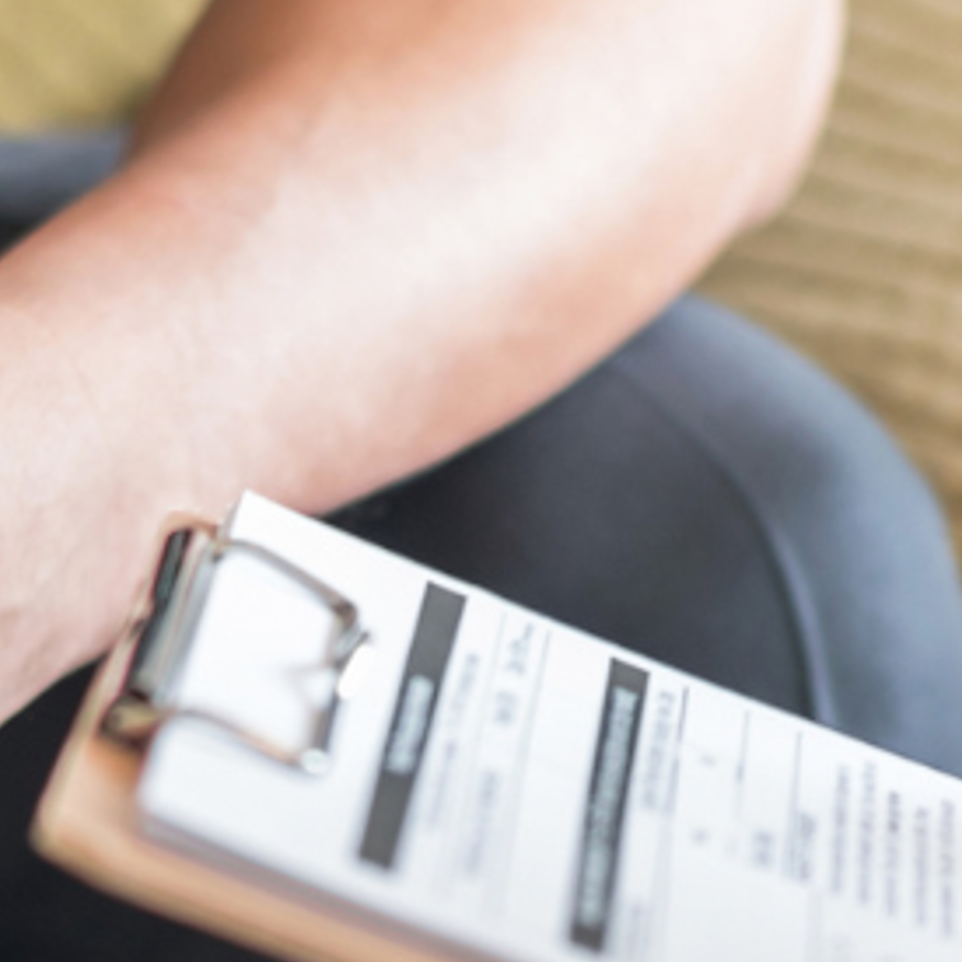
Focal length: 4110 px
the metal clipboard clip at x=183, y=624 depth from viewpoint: 760 millimetres
